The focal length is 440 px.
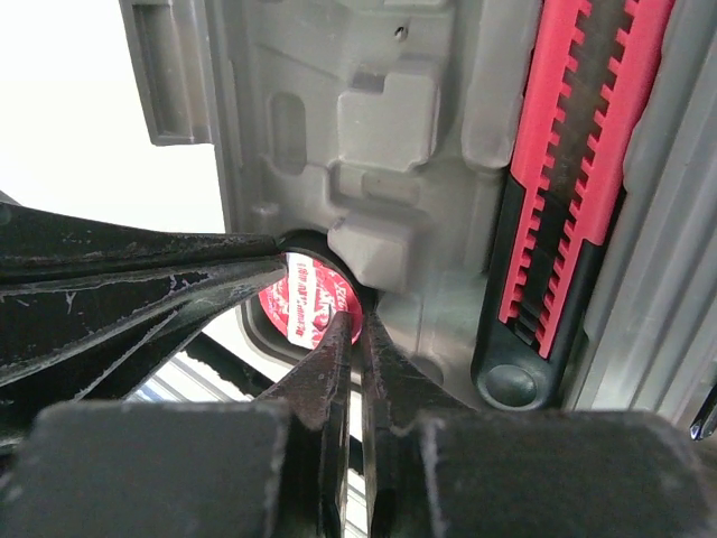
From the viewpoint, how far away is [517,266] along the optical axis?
113 mm

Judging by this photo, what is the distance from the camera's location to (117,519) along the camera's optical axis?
0.097 feet

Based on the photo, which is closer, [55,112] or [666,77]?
[666,77]

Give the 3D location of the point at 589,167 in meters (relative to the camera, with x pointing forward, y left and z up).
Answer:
(0.097, -0.051, 0.023)

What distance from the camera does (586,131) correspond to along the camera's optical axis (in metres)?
0.097

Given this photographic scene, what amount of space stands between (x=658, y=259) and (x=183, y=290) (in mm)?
114

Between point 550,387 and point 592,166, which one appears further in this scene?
point 550,387

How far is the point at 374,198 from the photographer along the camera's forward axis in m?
0.140

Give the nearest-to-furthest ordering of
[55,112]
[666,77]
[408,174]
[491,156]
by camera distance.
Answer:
[666,77]
[491,156]
[408,174]
[55,112]

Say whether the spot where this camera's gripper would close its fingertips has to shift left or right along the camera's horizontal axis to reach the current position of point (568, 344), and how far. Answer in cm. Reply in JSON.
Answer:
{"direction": "right", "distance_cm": 5.7}

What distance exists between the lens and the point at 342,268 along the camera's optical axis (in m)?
0.144

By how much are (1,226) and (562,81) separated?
0.124 meters

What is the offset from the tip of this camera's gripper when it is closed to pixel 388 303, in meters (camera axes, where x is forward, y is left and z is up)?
(0.004, -0.011, 0.005)

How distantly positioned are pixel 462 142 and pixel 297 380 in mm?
71

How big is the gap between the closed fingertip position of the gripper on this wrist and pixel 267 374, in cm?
8.5

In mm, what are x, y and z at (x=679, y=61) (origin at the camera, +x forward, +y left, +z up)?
(80, -59, 38)

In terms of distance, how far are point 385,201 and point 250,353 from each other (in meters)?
0.115

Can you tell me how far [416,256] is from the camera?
0.447 feet

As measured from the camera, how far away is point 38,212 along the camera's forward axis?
9.9cm

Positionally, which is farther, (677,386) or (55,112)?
(55,112)

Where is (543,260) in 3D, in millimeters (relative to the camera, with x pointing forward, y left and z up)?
(111, -46, 2)

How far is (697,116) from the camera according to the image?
80 millimetres

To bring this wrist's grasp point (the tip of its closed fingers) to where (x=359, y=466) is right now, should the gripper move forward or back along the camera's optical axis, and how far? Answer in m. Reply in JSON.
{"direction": "forward", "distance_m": 0.056}

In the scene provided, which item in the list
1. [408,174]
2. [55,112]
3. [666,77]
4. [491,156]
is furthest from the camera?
[55,112]

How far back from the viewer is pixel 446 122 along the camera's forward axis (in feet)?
0.376

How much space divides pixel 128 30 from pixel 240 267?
0.074 meters

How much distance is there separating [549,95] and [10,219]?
0.120 m
